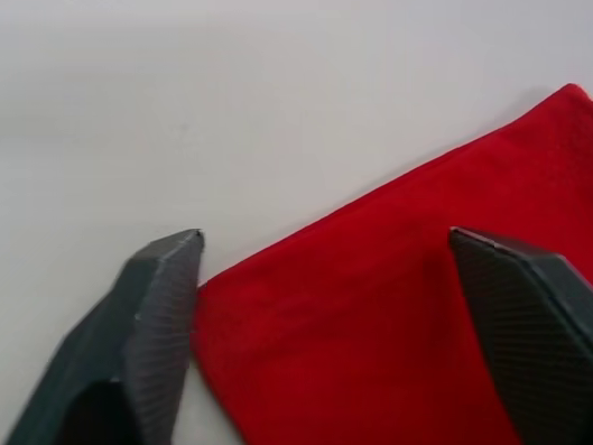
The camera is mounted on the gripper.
Measured from the camera, the spot at pixel (223, 296) is 96 millimetres away.
The camera is separated from the spot at pixel (191, 309) by 83 millimetres.
From the look of it, the spot at pixel (305, 370) is 91 millimetres from the camera.
The scene depth at the spot at pixel (267, 415) is 86 millimetres.
